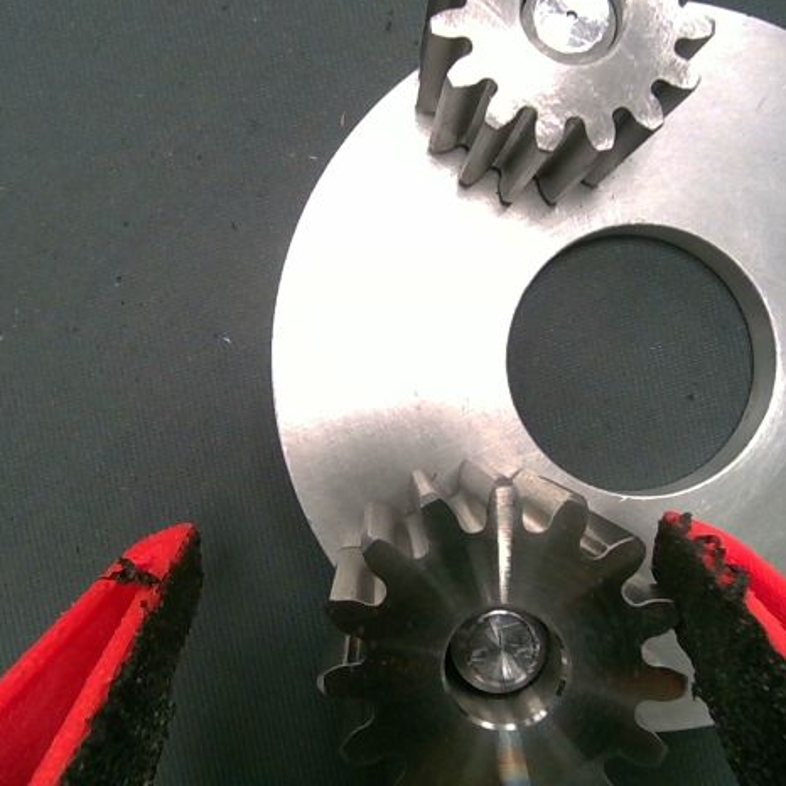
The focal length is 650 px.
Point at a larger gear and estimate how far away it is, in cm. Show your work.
Pixel: (496, 624)
Edge pixels: (338, 625), (672, 625)
Apparent size = 672 - 338 = 334 px
Actual size ≈ 4.5 cm
Depth = focal length · actual size / apparent size = 650 · 4.5 / 334 = 8.8 cm
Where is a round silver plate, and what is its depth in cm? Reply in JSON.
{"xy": [383, 365], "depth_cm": 12.4}
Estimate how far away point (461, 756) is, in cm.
8.8
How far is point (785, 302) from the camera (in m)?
0.12
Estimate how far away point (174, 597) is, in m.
0.09
